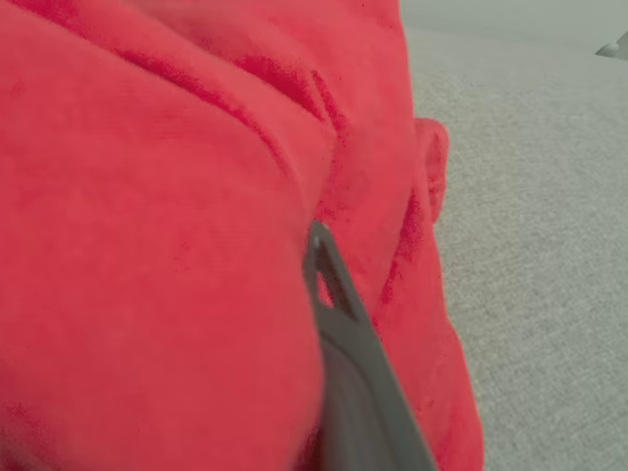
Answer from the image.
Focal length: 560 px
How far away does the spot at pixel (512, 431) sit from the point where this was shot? Close to 17.6 centimetres.
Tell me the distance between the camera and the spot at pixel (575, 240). The camera is 25.3 centimetres from the spot at pixel (575, 240).
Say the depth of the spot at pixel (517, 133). Maybe 29.4 centimetres.
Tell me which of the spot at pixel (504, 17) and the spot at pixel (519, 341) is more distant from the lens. The spot at pixel (504, 17) is more distant.
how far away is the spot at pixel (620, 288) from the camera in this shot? Around 24.6 centimetres.
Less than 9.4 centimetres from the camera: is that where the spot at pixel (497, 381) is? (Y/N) N
